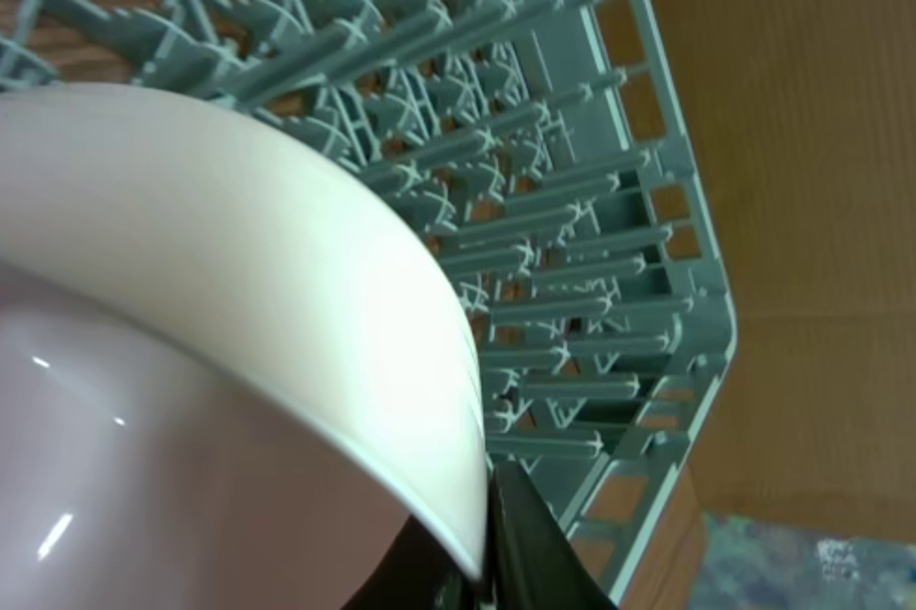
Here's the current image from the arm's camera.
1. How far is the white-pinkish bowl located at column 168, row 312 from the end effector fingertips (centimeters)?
I estimate 5.7 cm.
